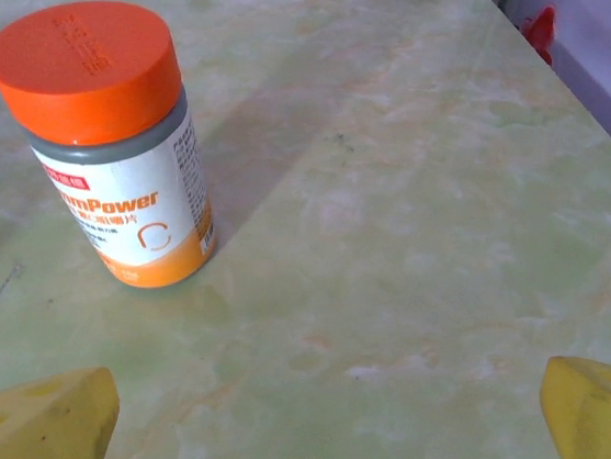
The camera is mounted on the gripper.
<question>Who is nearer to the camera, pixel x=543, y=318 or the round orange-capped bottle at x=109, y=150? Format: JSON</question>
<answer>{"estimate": "round orange-capped bottle at x=109, y=150"}</answer>
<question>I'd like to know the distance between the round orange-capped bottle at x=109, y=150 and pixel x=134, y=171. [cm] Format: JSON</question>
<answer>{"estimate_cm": 1.1}</answer>
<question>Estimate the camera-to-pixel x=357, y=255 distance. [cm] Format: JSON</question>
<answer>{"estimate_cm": 21.6}</answer>
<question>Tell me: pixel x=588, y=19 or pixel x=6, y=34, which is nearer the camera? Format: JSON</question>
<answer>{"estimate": "pixel x=6, y=34"}</answer>
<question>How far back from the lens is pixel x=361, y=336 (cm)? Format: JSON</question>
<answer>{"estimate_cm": 19.1}</answer>
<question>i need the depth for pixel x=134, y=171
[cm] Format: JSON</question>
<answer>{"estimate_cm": 13.9}</answer>
